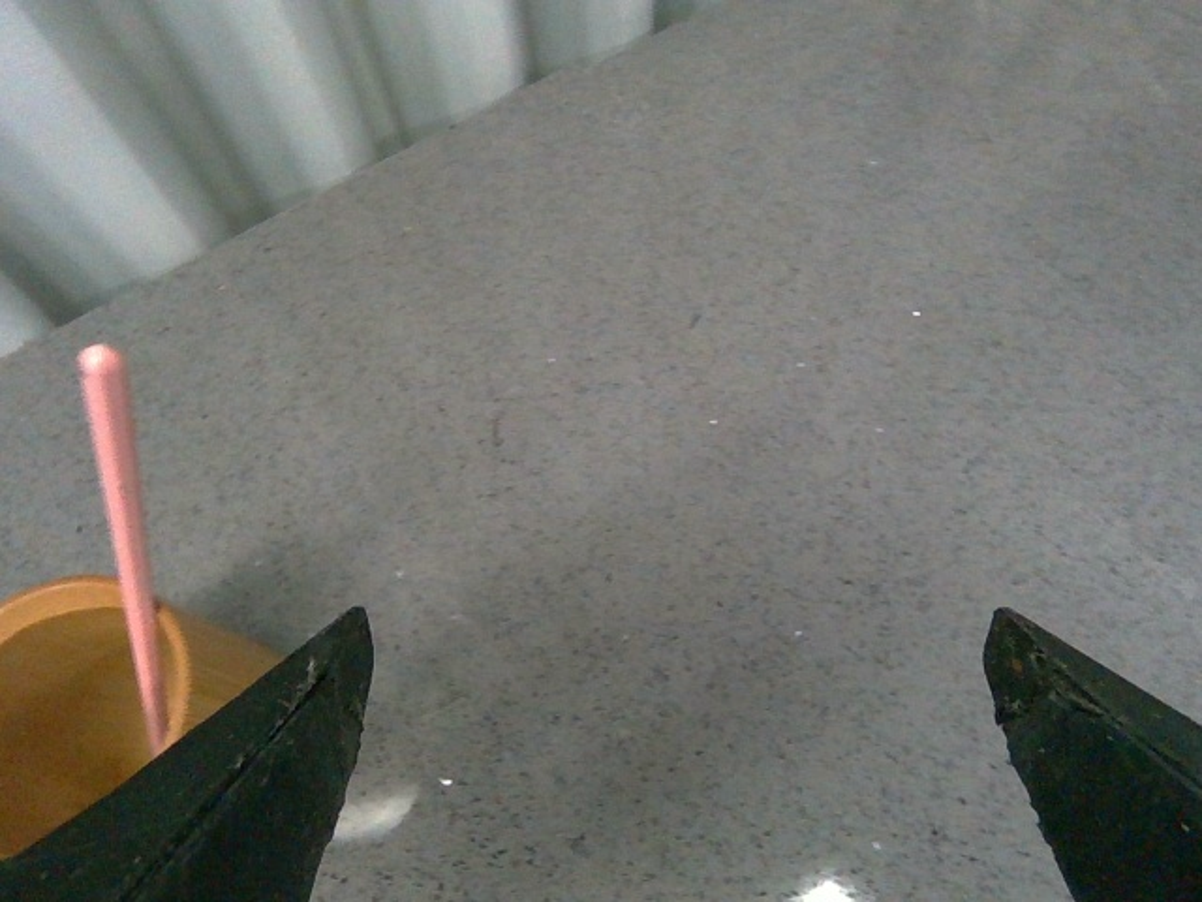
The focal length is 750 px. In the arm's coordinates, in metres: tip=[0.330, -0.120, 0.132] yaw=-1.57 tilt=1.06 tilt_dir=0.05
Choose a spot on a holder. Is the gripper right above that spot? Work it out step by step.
Holder: pixel (66, 705)
Where the gripper would land: (665, 807)
Gap right in the image ~ -0.198 m
Gap up in the image ~ 0.020 m
Image right, in the arm's axes = (cos(yaw), sin(yaw)) = (cos(-1.57), sin(-1.57)) = (0.001, -1.000)
Image up, in the arm's axes = (-sin(yaw), cos(yaw)) = (1.000, 0.001)
Move = gap right * image right + gap up * image up = -0.198 * (0.001, -1.000) + 0.020 * (1.000, 0.001) = (0.020, 0.198) m
New position = tip + move = (0.330, -0.120) + (0.020, 0.198) = (0.350, 0.078) m
Length of the move = sqrt(0.020**2 + 0.198**2) = 0.199 m
Lined up (within 0.02 m)? 0.199 >= 0.02, so no
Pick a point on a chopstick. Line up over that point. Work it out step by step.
Chopstick: pixel (123, 528)
Where the gripper would land: (665, 807)
Gap right in the image ~ -0.130 m
Gap up in the image ~ 0.044 m
Image right, in the arm's axes = (cos(yaw), sin(yaw)) = (cos(-1.57), sin(-1.57)) = (0.001, -1.000)
Image up, in the arm's axes = (-sin(yaw), cos(yaw)) = (1.000, 0.001)
Move = gap right * image right + gap up * image up = -0.130 * (0.001, -1.000) + 0.044 * (1.000, 0.001) = (0.044, 0.130) m
New position = tip + move = (0.330, -0.120) + (0.044, 0.130) = (0.374, 0.010) m
Length of the move = sqrt(0.044**2 + 0.130**2) = 0.137 m
Lined up to begin with (within 0.02 m)? 0.137 >= 0.02, so no
